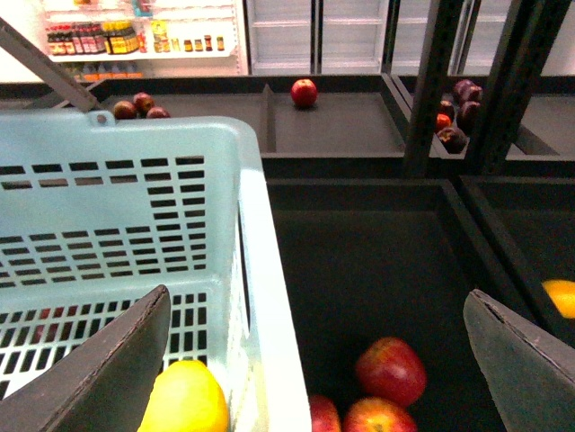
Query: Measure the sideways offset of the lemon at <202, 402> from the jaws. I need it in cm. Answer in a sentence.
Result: Measured left/right from the fingertips, the lemon at <202, 402> sits 7.0 cm to the left.
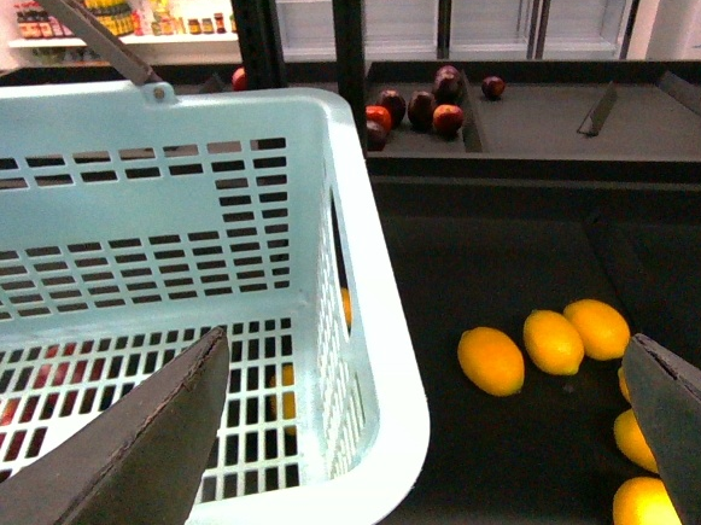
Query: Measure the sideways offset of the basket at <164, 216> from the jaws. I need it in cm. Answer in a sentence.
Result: Measured left/right from the fingertips, the basket at <164, 216> sits 17.6 cm to the left.
